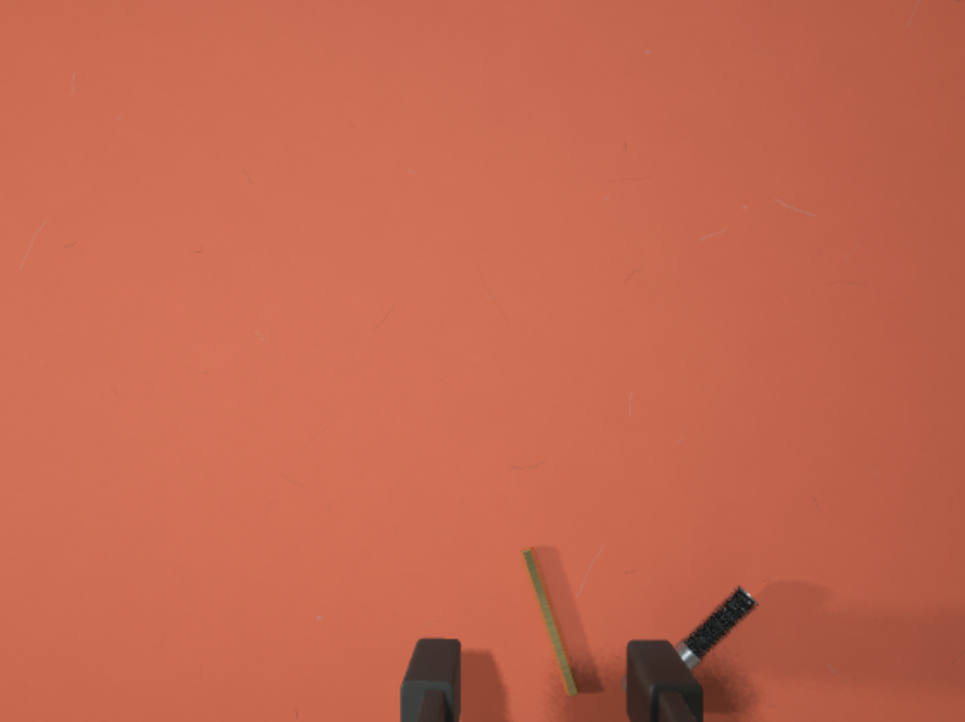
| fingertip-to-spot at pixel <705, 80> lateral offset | 2.0 inches right |
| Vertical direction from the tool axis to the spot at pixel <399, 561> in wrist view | Up |
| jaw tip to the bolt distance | 2.2 inches |
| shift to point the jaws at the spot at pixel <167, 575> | 4.4 inches left; 0.5 inches up |
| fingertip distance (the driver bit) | 1.4 inches |
